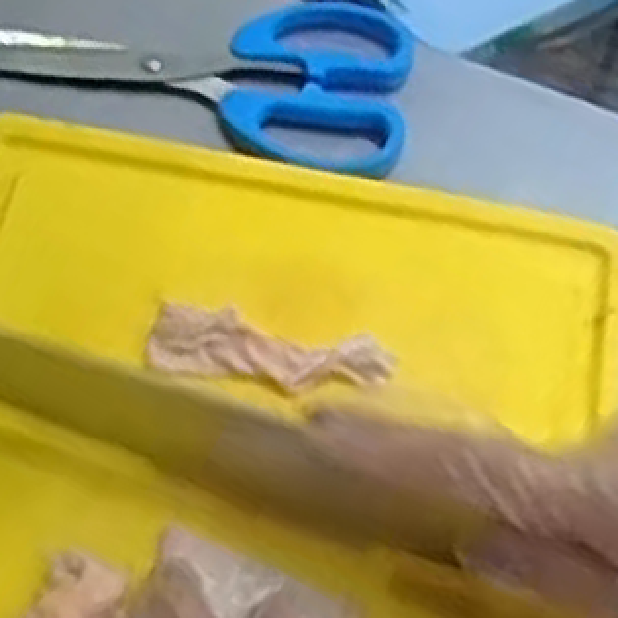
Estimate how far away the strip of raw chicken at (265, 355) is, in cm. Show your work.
Edges: (148, 333), (392, 376)
Real size ≈ 8.3 cm
Apparent size = √((392 - 148)² + (376 - 333)²) = 248 px
Focal length ≈ 1390 px
Depth = focal length · real size / apparent size = 1390 · 8.3 / 248 = 46.5 cm
